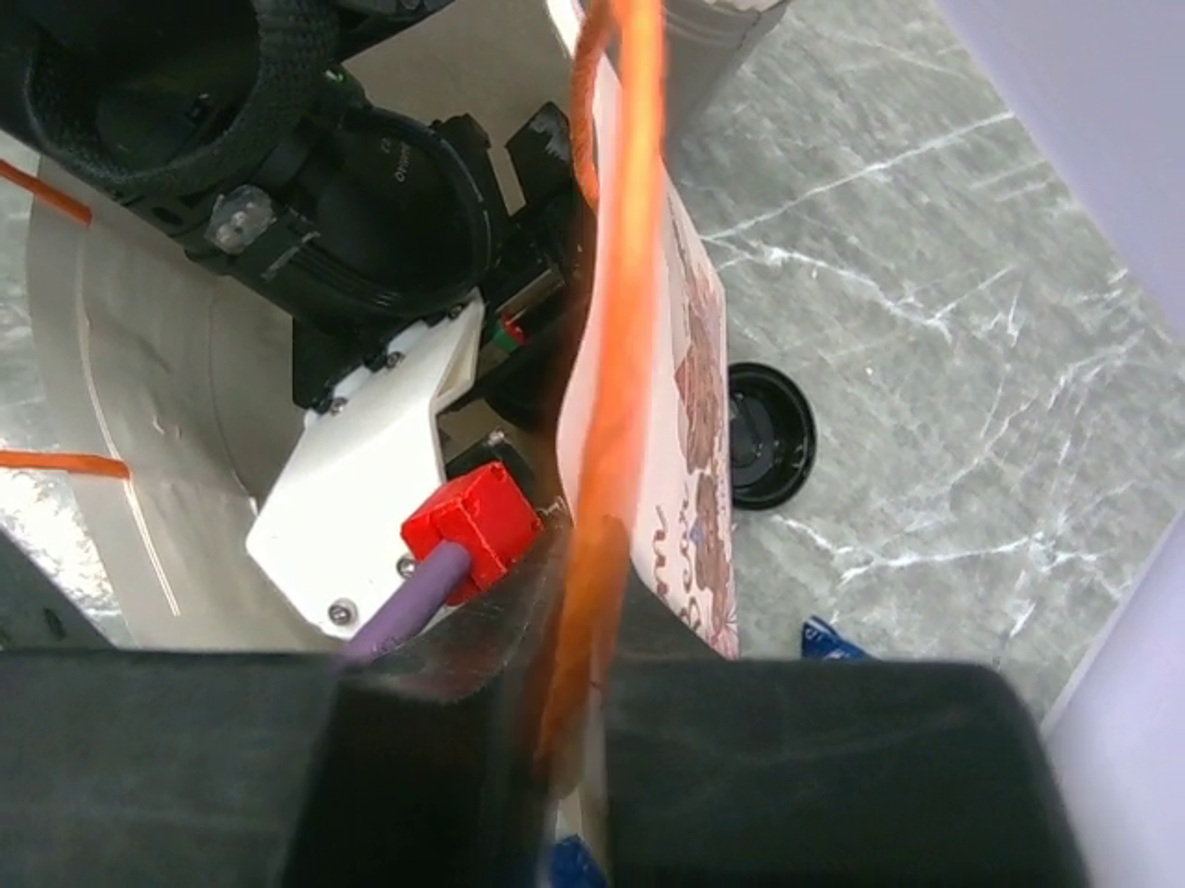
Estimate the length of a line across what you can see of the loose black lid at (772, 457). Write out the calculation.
Physical size ≈ 8.7 cm
Endpoints: (771, 366), (774, 507)
Size in the image = √((774 − 771)² + (507 − 366)²) = 141 px
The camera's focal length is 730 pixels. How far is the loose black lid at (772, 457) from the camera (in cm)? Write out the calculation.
Depth = focal length × physical size / size in the image = 730 × 8.7 / 141 = 45.0 cm
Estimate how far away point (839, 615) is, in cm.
46.5
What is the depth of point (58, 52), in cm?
12.8
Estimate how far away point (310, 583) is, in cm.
15.2
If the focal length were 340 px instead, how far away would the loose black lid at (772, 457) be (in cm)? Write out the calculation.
Depth = focal length × physical size / size in the image = 340 × 8.7 / 141 = 21.0 cm
